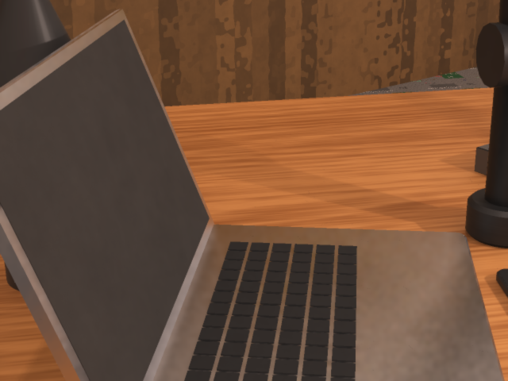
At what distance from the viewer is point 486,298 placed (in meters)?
0.711

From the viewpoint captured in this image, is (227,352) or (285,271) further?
(285,271)

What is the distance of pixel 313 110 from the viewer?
1.223 m

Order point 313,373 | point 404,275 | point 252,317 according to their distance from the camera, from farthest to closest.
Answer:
point 404,275 > point 252,317 > point 313,373

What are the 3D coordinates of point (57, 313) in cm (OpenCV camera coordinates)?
(-10.8, 6.7, 49.1)

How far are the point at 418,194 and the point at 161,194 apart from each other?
0.322 m

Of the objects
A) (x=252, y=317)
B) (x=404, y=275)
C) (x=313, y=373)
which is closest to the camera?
(x=313, y=373)

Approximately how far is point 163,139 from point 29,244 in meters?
0.289

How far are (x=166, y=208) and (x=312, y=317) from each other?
0.149 meters

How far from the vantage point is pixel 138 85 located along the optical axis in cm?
74.3

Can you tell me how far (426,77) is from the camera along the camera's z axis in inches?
154.16

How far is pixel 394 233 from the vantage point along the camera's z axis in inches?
31.62

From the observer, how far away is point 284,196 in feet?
3.035

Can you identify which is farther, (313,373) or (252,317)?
(252,317)

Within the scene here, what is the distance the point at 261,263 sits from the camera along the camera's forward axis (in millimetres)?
748

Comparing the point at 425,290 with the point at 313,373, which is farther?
the point at 425,290

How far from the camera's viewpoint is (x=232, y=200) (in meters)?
0.916

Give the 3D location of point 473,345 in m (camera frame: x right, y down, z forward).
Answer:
(0.153, 0.108, 0.622)

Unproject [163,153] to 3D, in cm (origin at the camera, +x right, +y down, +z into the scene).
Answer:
(-7.6, -3.1, 75.1)

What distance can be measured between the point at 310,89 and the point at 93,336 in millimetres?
3056

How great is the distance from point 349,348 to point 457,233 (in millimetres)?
225

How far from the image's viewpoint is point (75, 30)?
284.8cm

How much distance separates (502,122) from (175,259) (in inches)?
12.17
